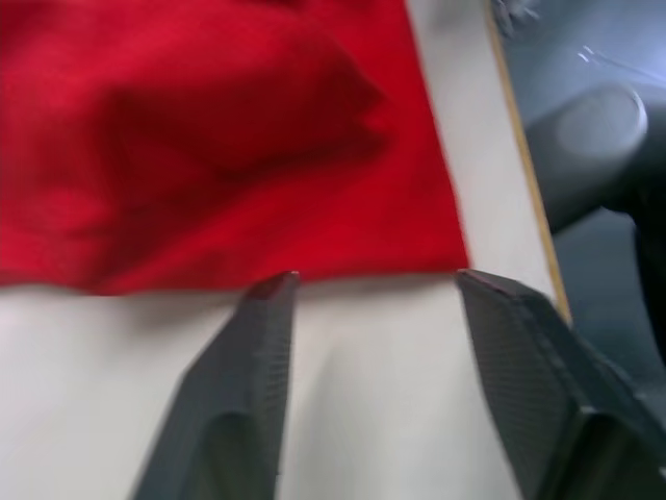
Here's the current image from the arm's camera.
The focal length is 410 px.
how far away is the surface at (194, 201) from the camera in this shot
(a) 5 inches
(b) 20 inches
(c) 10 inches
a
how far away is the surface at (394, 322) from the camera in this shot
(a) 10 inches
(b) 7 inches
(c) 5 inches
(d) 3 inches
c
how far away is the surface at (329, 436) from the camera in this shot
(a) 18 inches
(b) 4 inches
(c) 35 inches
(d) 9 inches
b
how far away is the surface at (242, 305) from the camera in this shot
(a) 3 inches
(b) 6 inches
a
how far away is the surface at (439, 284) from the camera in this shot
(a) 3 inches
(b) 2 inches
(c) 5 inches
c
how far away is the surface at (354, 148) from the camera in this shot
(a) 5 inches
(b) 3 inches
a
